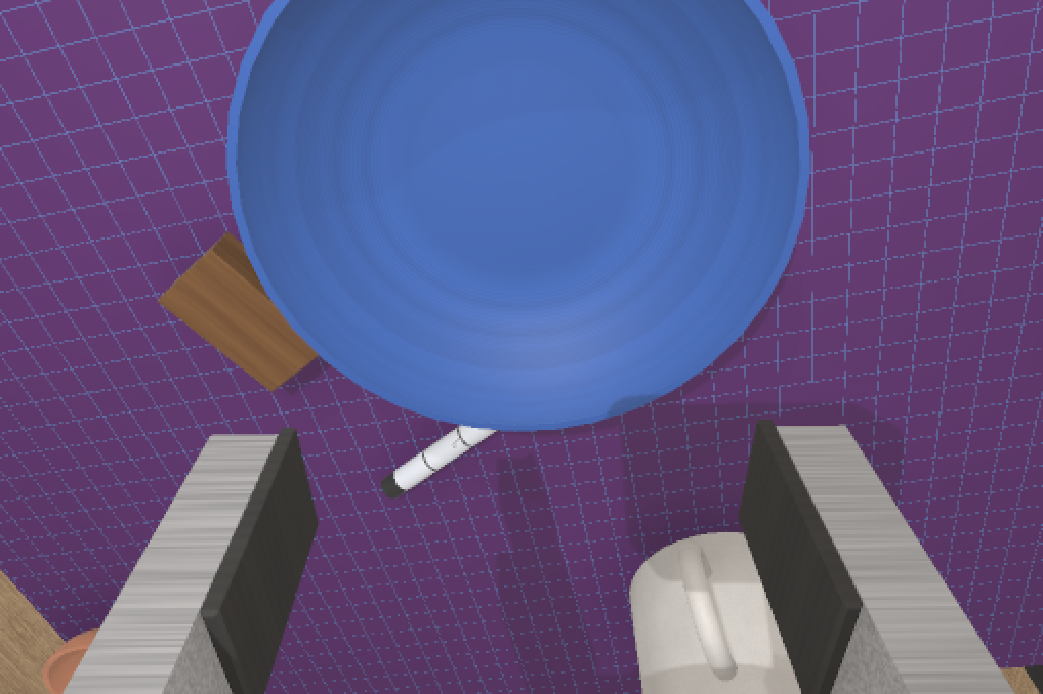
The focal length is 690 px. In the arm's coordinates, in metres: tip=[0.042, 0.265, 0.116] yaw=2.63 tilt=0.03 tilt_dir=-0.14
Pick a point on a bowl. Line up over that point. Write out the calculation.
Bowl: pixel (517, 154)
Spot straight below the gripper: (530, 157)
Error right in the picture ≈ -0.005 m
Error up in the picture ≈ 0.001 m
Picture right, in the arm's axes = (cos(yaw), sin(yaw)) = (cos(2.63), sin(2.63)) = (-0.872, 0.490)
Picture up, in the arm's axes = (-sin(yaw), cos(yaw)) = (-0.490, -0.872)
Move = error right × picture right + error up × picture up = -0.005 × (-0.872, 0.490) + 0.001 × (-0.490, -0.872) = (0.004, -0.003) m
New position = tip + move = (0.042, 0.265) + (0.004, -0.003) = (0.046, 0.262) m
Distance to move = √(0.004² + (-0.003)²) = 0.005 m
Lined up to begin with (within 0.02 m)? 0.005 < 0.02, so yes
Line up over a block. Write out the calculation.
Block: pixel (238, 314)
Spot straight below the gripper: (530, 157)
Error right in the picture ≈ -0.112 m
Error up in the picture ≈ -0.056 m
Picture right, in the arm's axes = (cos(yaw), sin(yaw)) = (cos(2.63), sin(2.63)) = (-0.872, 0.490)
Picture up, in the arm's axes = (-sin(yaw), cos(yaw)) = (-0.490, -0.872)
Move = error right × picture right + error up × picture up = -0.112 × (-0.872, 0.490) + (-0.056) × (-0.490, -0.872) = (0.125, -0.006) m
New position = tip + move = (0.042, 0.265) + (0.125, -0.006) = (0.167, 0.259) m
Distance to move = √(0.125² + (-0.006)²) = 0.125 m
Lined up to begin with (within 0.02 m)? 0.125 ≥ 0.02, so no
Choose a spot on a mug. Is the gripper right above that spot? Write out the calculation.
Mug: pixel (736, 682)
Spot straight below the gripper: (530, 157)
Error right in the picture ≈ 0.082 m
Error up in the picture ≈ -0.197 m
Picture right, in the arm's axes = (cos(yaw), sin(yaw)) = (cos(2.63), sin(2.63)) = (-0.872, 0.490)
Picture up, in the arm's axes = (-sin(yaw), cos(yaw)) = (-0.490, -0.872)
Move = error right × picture right + error up × picture up = 0.082 × (-0.872, 0.490) + (-0.197) × (-0.490, -0.872) = (0.025, 0.212) m
New position = tip + move = (0.042, 0.265) + (0.025, 0.212) = (0.067, 0.477) m
Distance to move = √(0.025² + 0.212²) = 0.213 m
Lined up (within 0.02 m)? 0.213 ≥ 0.02, so no
